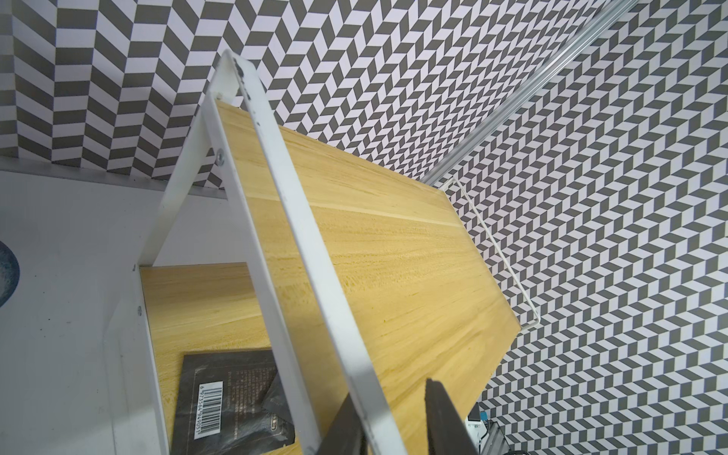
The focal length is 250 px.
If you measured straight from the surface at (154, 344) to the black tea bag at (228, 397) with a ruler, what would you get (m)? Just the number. 0.069
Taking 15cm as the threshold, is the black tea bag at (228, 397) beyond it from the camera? Yes
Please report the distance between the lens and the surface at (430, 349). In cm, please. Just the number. 15.2
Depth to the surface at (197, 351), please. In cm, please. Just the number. 21.2
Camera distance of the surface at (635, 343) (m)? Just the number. 0.597
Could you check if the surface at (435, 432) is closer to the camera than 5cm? No
